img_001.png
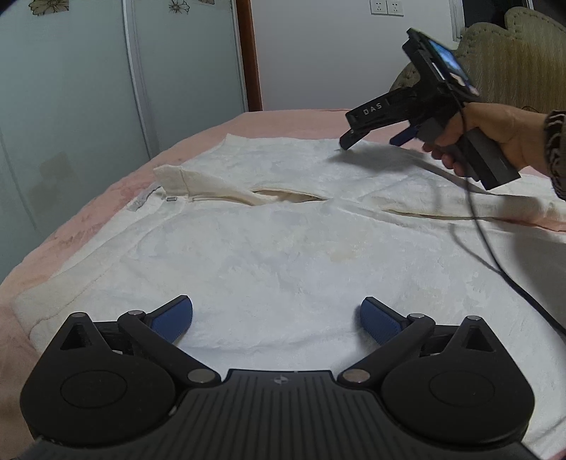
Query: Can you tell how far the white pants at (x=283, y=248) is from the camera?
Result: 21.1 cm
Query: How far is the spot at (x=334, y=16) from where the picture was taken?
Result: 98.8 cm
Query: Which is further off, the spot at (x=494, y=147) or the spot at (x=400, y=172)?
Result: the spot at (x=400, y=172)
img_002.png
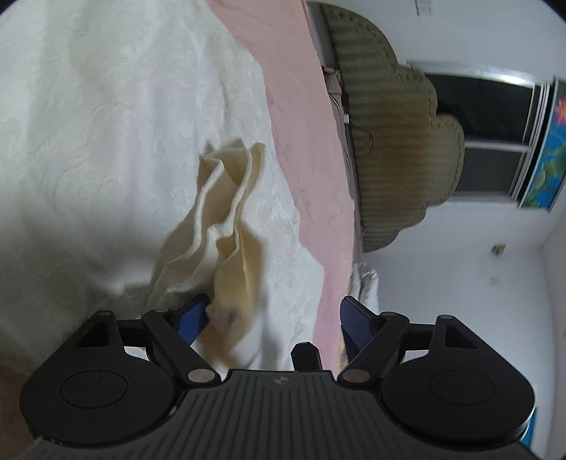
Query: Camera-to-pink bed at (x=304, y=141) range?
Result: 43.3 cm
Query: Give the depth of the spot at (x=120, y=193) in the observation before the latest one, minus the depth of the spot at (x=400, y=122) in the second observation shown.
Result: -101.5 cm
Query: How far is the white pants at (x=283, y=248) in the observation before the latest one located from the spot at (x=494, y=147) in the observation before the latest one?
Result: 24.5 cm
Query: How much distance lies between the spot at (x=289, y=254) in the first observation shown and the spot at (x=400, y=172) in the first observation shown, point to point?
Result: 17.6 cm
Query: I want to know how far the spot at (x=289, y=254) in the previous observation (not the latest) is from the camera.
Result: 20.5 cm
